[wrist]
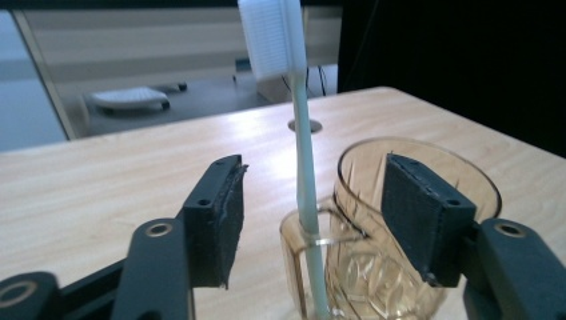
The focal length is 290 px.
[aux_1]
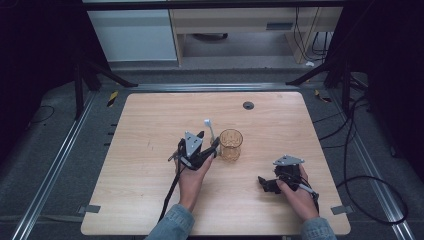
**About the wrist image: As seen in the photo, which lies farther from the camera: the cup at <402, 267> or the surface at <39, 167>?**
the surface at <39, 167>

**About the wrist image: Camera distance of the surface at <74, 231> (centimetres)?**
24.0 cm

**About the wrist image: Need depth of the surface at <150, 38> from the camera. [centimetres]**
125.7 cm

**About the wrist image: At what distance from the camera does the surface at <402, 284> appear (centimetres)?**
14.1 cm

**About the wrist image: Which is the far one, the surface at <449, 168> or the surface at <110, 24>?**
the surface at <110, 24>

